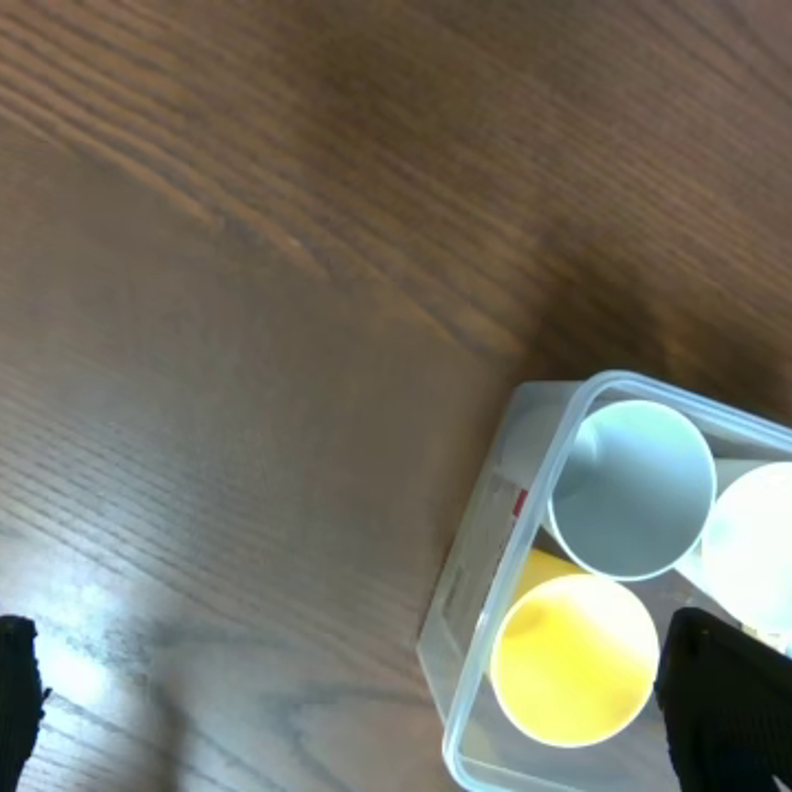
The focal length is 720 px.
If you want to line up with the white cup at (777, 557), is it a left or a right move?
Right
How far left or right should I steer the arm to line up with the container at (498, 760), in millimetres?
72 millimetres to the right
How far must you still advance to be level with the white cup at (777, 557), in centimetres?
18.4 centimetres
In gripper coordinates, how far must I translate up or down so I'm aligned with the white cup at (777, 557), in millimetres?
133 millimetres down
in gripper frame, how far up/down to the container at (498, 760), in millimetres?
211 millimetres down
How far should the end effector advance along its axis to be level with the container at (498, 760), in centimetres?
14.2 centimetres
